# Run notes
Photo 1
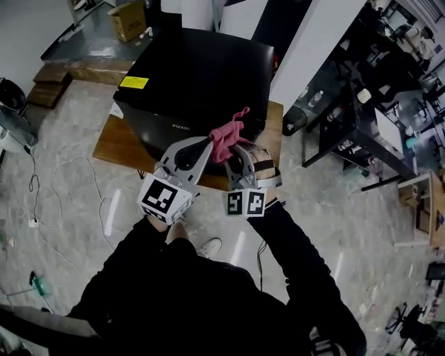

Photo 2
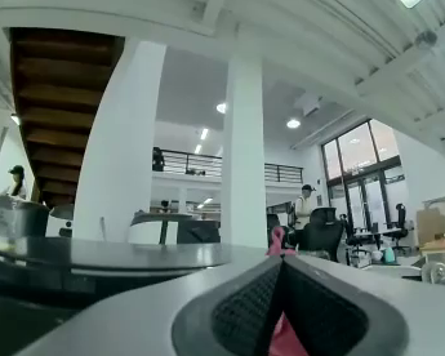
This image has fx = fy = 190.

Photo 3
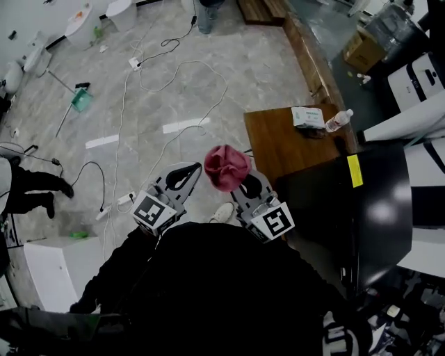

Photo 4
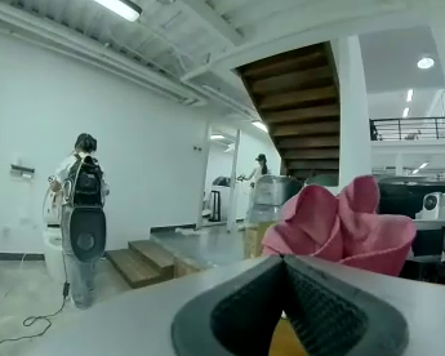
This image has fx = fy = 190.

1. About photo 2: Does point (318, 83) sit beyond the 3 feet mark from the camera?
Yes.
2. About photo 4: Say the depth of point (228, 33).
Approximately 6.2 feet.
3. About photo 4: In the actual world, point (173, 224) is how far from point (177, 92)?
Approximately 7.5 feet.
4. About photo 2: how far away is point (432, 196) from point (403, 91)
Approximately 11.5 feet.
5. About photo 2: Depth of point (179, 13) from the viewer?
Approximately 4.4 feet.
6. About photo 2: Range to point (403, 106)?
Approximately 7.0 feet.
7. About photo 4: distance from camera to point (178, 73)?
Approximately 10.1 feet.
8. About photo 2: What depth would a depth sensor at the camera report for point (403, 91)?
Approximately 6.0 feet.
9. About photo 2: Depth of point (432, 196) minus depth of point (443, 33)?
Approximately 7.6 feet.
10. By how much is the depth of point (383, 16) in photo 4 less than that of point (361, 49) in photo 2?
1.7 feet.
